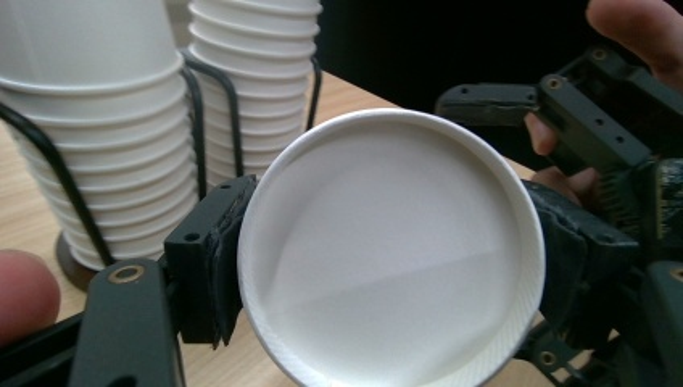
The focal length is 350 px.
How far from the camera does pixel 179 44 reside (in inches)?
62.84

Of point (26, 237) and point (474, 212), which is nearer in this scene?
point (474, 212)

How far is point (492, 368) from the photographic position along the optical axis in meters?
0.074

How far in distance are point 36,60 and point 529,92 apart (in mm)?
205

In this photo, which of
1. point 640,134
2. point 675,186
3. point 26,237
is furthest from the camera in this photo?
point 26,237

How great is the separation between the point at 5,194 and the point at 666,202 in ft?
1.384

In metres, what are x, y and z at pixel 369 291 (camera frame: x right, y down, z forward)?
(0.007, 0.023, 0.083)

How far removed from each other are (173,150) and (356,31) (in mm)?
1234

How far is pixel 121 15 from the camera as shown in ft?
0.504

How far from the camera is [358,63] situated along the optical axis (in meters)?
1.342

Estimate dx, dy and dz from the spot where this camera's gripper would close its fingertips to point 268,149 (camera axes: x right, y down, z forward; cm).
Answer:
(-6.5, -4.1, 15.4)

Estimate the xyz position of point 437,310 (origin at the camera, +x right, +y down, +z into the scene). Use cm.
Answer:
(2.3, 2.7, 8.2)

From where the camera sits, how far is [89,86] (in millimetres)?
155

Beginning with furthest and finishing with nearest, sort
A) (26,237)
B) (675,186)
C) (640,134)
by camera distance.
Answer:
1. (26,237)
2. (640,134)
3. (675,186)

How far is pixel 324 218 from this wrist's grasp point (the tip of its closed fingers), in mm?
33

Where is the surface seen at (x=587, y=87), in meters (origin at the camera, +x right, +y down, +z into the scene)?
(0.101, -0.044, 0.143)

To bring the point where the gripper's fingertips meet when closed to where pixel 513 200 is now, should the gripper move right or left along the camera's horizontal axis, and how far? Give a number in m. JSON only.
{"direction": "right", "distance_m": 0.030}

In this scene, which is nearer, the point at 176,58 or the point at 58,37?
the point at 58,37

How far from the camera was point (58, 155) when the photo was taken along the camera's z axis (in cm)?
16.0

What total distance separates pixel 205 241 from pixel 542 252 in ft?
0.235

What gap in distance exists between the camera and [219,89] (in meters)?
0.233

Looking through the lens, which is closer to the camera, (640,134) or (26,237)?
(640,134)

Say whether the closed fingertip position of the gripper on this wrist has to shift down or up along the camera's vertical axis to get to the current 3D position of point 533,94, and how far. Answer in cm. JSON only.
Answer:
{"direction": "up", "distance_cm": 4.8}

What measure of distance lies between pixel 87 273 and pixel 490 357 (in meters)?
0.247

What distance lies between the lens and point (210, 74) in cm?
22.5

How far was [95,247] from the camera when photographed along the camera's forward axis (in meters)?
0.201

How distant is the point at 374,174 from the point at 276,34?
17.2 cm
